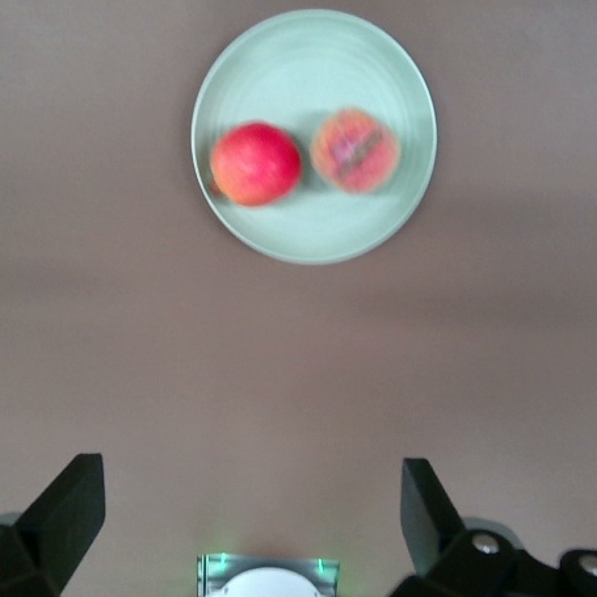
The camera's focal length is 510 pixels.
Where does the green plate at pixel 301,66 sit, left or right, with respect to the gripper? right
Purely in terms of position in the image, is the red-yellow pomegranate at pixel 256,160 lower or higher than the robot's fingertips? higher
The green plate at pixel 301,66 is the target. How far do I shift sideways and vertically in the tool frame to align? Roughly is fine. 1 in right; 9 in up
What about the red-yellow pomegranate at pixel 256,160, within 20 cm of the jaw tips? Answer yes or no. no
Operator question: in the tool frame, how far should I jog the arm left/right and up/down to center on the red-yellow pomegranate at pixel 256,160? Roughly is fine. 1 in left; 5 in up
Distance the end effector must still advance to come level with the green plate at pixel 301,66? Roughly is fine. 13 in
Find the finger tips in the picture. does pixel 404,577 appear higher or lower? lower
